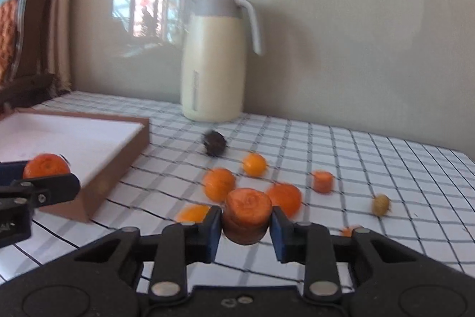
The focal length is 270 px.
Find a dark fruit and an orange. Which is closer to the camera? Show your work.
Dark fruit: pixel (215, 143), depth ≈ 40.5 cm
Orange: pixel (46, 165), depth ≈ 15.2 cm
Depths: 15.2 < 40.5
Answer: orange
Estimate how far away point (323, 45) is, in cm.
56.6
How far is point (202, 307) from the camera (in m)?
0.051
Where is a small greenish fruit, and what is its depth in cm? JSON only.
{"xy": [381, 205], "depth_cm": 29.0}
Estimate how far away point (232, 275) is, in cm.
21.2
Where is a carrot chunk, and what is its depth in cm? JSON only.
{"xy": [247, 216], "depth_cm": 12.4}
